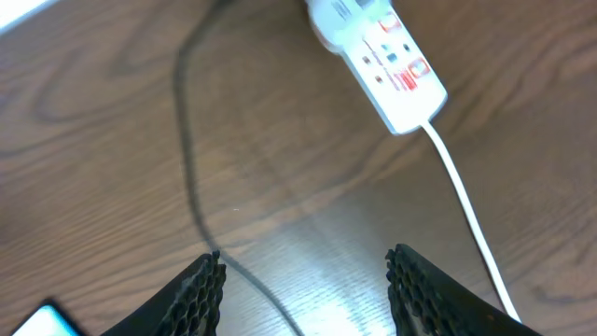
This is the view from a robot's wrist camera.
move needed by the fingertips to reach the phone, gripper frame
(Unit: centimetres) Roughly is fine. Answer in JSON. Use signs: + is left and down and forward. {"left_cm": 28, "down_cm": 22, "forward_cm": 16}
